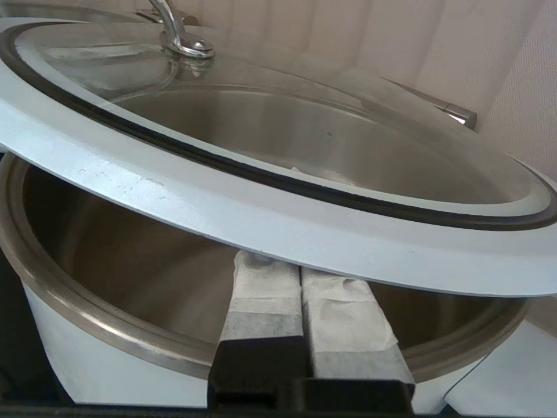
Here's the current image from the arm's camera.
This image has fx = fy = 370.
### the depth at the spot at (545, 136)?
~32.2 centimetres

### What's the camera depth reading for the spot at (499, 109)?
~34.2 centimetres

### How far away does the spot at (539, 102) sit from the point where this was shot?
~31.8 centimetres

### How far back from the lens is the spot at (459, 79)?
~36.0 centimetres

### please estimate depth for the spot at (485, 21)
~32.5 centimetres

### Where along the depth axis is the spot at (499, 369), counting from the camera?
~18.1 centimetres

